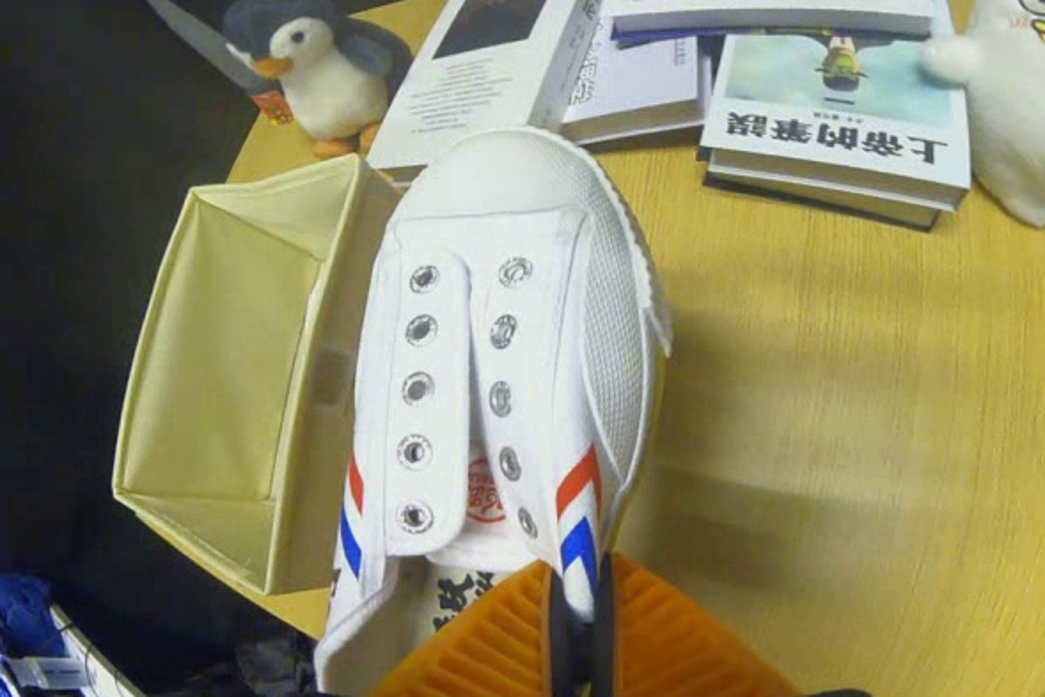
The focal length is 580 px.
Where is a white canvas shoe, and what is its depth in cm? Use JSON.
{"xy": [515, 328], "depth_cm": 13.4}
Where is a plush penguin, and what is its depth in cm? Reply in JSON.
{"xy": [332, 57], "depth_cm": 43.0}
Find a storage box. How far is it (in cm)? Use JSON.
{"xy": [238, 394], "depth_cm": 42.6}
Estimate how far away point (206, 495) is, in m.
0.38
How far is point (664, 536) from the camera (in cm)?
34.6
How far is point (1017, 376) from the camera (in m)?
0.30
